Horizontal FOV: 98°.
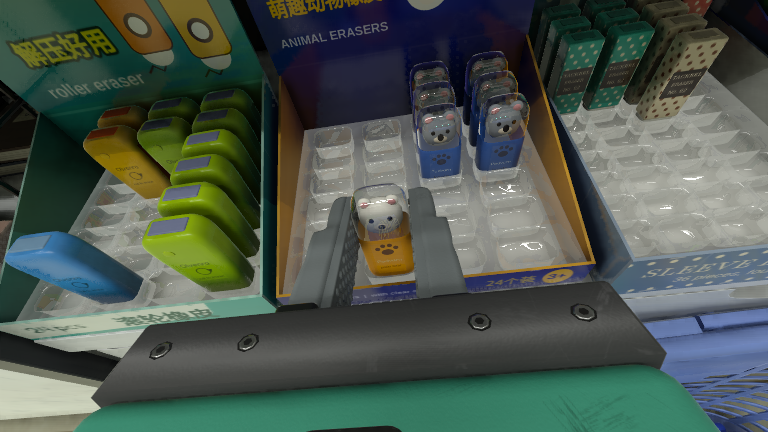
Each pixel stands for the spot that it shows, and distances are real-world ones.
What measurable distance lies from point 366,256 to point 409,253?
2.1 cm

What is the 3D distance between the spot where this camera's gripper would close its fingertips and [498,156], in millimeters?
83

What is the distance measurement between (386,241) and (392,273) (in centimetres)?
2.9

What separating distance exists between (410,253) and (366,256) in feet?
0.069

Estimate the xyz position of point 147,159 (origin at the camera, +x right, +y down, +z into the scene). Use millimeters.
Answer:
(-151, -36, 213)

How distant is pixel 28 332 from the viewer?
0.192m

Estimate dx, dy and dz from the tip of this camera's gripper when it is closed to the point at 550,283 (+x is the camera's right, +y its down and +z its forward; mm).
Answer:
(88, 39, 11)

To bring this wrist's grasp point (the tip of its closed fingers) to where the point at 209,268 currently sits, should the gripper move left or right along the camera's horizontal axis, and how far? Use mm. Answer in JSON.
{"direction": "left", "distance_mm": 87}

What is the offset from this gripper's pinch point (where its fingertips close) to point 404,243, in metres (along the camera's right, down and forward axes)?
(0.009, 0.016, -0.012)

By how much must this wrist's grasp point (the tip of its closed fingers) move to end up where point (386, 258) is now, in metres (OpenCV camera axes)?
(0.001, 0.023, -0.004)

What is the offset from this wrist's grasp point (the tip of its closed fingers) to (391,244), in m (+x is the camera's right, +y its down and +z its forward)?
(0.003, 0.016, -0.013)

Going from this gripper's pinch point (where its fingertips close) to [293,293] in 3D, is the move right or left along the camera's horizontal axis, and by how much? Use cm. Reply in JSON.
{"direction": "left", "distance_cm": 2.8}

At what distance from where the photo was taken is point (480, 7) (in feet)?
0.628

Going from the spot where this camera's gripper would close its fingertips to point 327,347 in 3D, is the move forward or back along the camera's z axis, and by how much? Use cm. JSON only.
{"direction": "back", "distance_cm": 9.5}

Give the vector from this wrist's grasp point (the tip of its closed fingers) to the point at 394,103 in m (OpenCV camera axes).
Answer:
(0.008, -0.078, 0.076)

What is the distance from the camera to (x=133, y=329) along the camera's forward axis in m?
0.197

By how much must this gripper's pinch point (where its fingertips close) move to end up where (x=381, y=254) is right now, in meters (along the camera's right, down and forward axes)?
(-0.001, 0.021, -0.007)

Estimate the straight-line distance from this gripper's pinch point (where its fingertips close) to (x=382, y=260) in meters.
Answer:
0.025

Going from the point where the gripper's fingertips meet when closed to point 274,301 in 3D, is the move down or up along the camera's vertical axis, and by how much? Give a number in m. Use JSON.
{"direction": "down", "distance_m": 0.050}

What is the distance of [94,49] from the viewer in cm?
19.1
